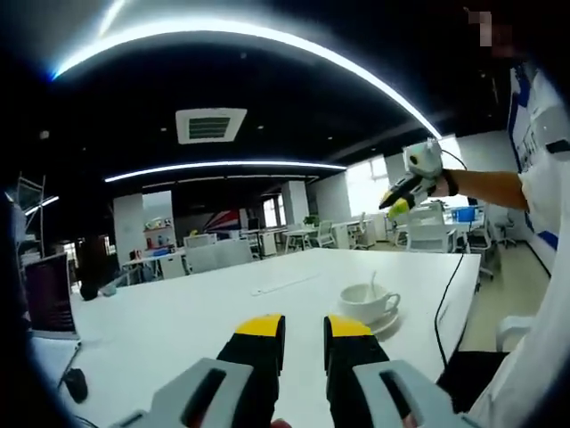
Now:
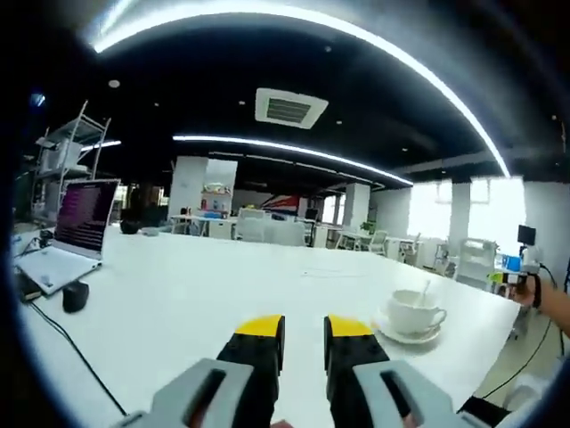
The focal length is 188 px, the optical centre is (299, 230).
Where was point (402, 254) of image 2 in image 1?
[352, 237]
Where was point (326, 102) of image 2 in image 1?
[244, 111]
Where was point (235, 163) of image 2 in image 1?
[169, 192]
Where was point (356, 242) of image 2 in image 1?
[304, 238]
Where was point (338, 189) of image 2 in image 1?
[274, 191]
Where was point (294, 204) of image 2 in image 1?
[235, 217]
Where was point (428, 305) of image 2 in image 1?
[379, 294]
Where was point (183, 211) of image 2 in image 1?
[132, 256]
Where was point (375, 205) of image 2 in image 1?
[313, 197]
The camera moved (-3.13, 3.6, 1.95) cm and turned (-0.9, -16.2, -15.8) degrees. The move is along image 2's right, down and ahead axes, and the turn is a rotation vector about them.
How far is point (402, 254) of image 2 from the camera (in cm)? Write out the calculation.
Same point in image 1: (352, 237)
Lens distortion: too large to triangulate
Depth ~ 431.3 cm
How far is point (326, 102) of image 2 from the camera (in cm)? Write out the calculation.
Same point in image 1: (244, 111)
Lens distortion: too large to triangulate
Depth ~ 200.2 cm
